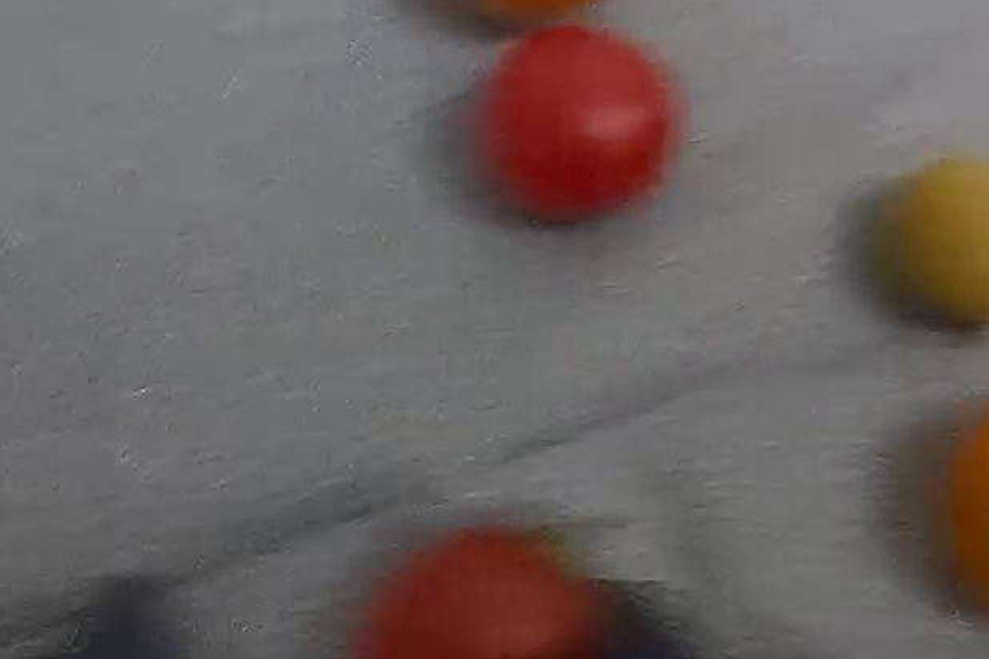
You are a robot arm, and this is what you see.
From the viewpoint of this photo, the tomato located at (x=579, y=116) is 17.0 centimetres away.
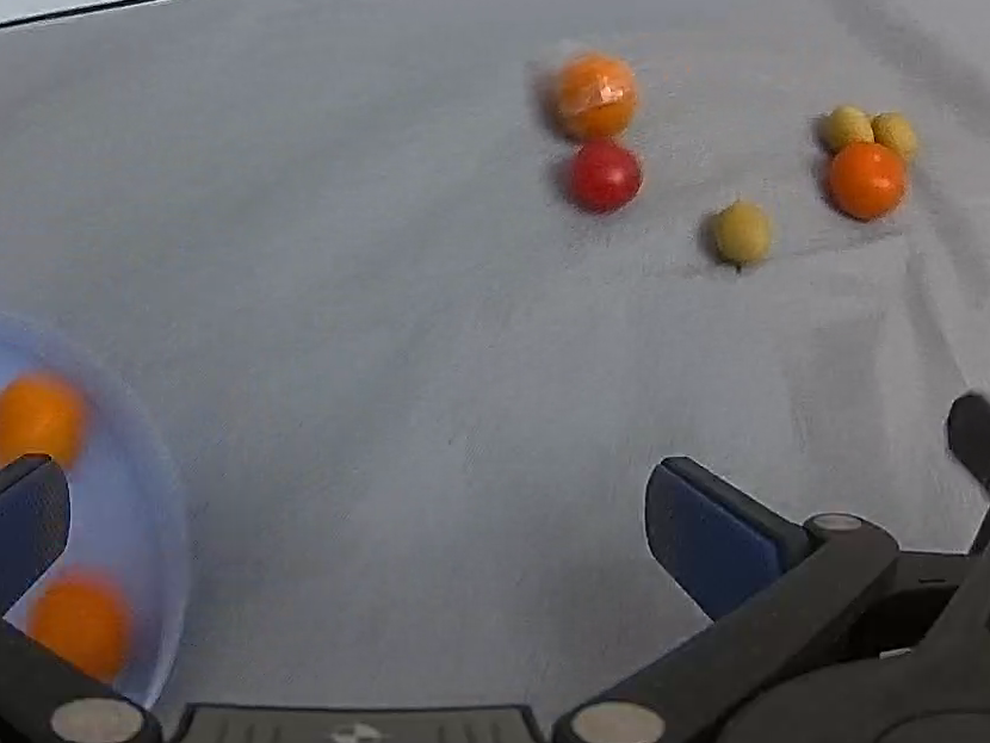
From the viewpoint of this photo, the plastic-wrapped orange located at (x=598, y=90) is 37.3 centimetres away.
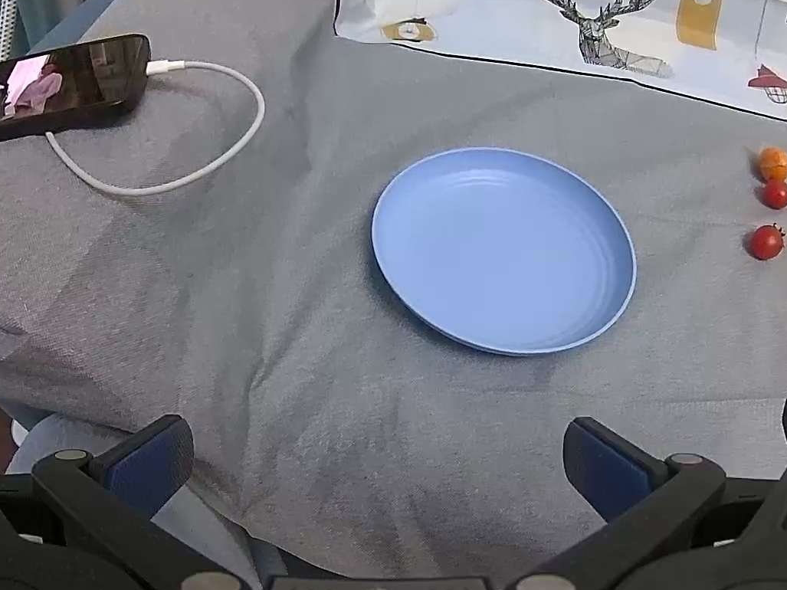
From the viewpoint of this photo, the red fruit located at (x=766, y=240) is 42.1 centimetres away.
